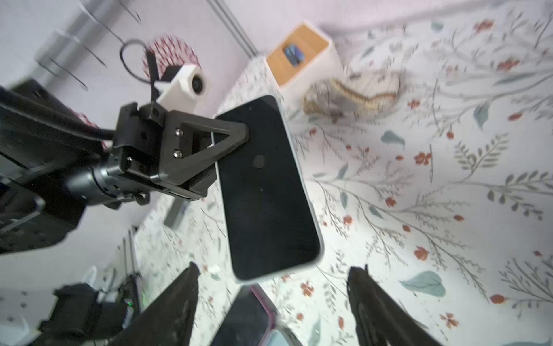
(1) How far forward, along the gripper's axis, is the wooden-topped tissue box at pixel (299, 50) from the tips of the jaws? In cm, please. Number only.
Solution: 40.2
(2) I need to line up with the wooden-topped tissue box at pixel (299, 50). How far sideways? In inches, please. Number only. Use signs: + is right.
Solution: 1.9
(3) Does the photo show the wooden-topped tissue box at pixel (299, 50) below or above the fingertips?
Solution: above
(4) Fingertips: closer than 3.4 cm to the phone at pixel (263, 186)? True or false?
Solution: false
